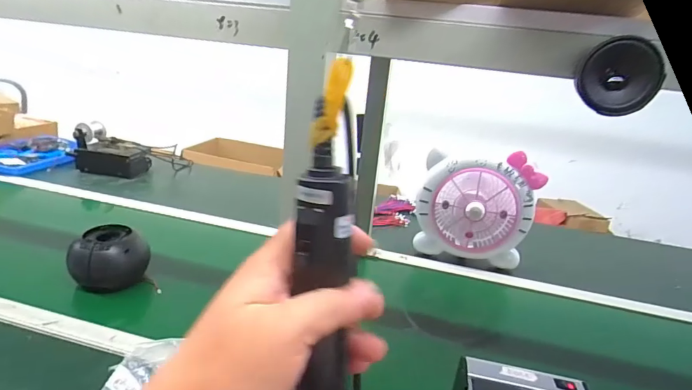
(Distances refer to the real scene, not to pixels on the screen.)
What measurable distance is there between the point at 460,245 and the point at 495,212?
0.384ft

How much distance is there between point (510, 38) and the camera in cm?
41.7

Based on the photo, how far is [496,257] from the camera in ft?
2.922

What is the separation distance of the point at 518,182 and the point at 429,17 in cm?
54.3

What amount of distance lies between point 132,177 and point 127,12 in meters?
0.917

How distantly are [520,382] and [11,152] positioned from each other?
62.22 inches

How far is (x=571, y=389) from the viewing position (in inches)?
16.77

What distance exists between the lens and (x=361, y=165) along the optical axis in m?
0.887

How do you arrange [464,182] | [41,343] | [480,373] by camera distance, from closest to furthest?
[480,373] → [41,343] → [464,182]

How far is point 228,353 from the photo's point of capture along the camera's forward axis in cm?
18.7

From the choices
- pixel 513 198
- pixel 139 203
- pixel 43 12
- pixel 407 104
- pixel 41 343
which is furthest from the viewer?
pixel 407 104

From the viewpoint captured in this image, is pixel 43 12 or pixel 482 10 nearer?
pixel 482 10

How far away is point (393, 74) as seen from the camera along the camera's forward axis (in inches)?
97.50

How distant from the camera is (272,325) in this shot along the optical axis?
191 mm

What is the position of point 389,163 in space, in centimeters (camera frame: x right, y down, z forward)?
(25.2, -18.3, 241.1)

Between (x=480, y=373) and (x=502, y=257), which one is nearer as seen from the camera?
(x=480, y=373)

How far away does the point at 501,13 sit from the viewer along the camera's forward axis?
0.398m

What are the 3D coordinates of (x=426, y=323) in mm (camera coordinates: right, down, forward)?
(203, 320, 1048)

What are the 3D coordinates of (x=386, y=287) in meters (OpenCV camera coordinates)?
(0.103, 0.235, 1.068)

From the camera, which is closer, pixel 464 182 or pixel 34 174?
pixel 464 182

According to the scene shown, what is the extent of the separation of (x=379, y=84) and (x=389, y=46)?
1.271 feet

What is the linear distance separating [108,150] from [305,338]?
1323 millimetres

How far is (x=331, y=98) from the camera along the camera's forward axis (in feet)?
0.698
